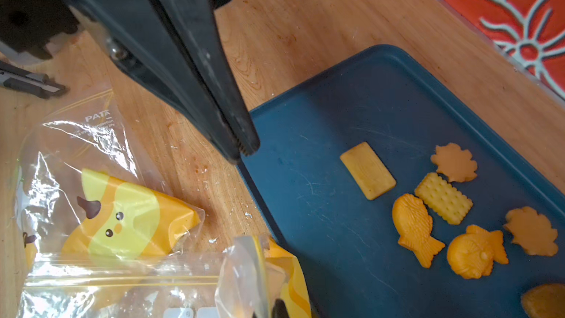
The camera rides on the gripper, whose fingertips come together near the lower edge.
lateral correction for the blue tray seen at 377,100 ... right
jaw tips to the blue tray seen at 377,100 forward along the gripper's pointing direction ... 258 millimetres
